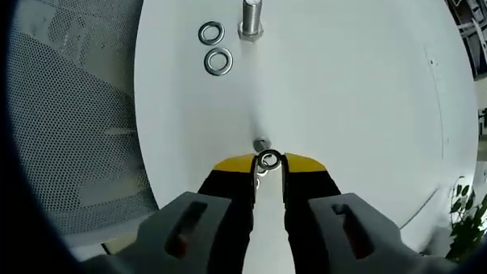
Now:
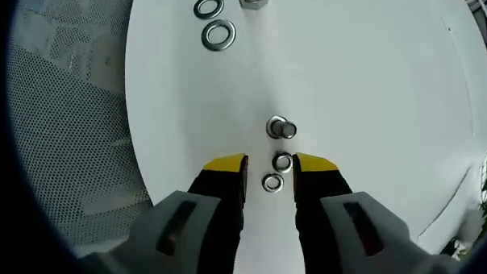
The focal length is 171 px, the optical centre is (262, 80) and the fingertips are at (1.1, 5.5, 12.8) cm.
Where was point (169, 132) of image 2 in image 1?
[172, 137]
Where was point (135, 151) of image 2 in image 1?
[140, 149]
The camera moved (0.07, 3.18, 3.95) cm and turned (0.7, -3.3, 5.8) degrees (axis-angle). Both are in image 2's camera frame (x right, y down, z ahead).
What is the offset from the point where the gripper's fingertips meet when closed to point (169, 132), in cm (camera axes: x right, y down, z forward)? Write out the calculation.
In image 1: (172, 137)
Lens distortion: noticeable, but triangulation still works here
Without the rotation = (172, 137) rotated by (-0.7, 3.3, -5.8) degrees = (190, 146)
Disparity in x = 190 - 169 = 21 px
Pixels from centre = 190 - 262 = -72 px
Depth = (focal length × move right - pixels from centre × move ahead) / disparity = (171 × 0.07 - (-72) × 3.95) / 21 = (11.97 - (-284.4)) / 21 = 296.37 / 21 = 14.1 cm
Right of the camera ≈ -9.0 cm
Down from the camera ≈ 5.0 cm
From the fingertips = (right, down, depth) - fingertips = (-9.0, 5.0, 14.1) - (1.1, 5.5, 12.8) = (-10.1, -0.5, 1.3) cm
Between the fingers? no
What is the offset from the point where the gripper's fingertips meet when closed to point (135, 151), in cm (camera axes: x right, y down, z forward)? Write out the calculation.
In image 1: (140, 149)
Lens distortion: too large to triangulate
Depth by eye ≈ 13.6 cm
Right of the camera ≈ -14.1 cm
Down from the camera ≈ 7.8 cm
From the fingertips = (right, down, depth) - fingertips = (-14.1, 7.8, 13.6) - (1.1, 5.5, 12.8) = (-15.2, 2.3, 0.8) cm
Between the fingers? no
